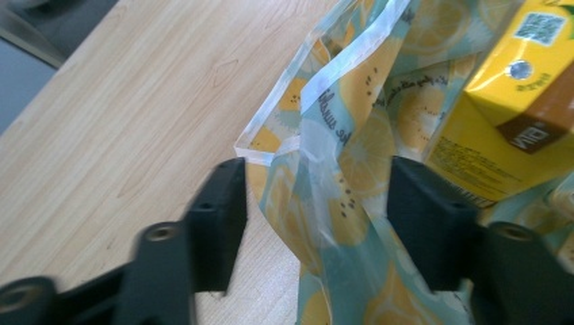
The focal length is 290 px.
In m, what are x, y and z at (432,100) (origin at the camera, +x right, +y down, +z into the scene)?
(0.096, -0.041, 0.192)

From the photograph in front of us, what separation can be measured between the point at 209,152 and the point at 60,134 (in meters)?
0.175

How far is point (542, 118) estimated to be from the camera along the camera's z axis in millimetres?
81

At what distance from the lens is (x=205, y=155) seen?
0.774 feet

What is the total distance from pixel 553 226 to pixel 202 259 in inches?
6.44

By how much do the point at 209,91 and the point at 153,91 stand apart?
0.060 meters

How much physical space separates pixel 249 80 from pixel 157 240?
0.197 meters

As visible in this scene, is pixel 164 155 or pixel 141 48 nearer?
pixel 164 155

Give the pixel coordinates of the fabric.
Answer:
(318, 183)

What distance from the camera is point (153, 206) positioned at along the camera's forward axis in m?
0.237

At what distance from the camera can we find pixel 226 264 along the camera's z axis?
77 mm

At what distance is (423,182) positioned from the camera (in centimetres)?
8.4

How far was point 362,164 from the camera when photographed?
18.8cm

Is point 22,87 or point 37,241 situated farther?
point 22,87

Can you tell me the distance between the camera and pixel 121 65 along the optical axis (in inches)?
11.57

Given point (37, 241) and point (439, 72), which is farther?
point (37, 241)

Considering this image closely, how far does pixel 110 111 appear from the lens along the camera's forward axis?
11.02 inches

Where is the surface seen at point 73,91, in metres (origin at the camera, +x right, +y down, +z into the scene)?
(-0.223, -0.075, 0.304)
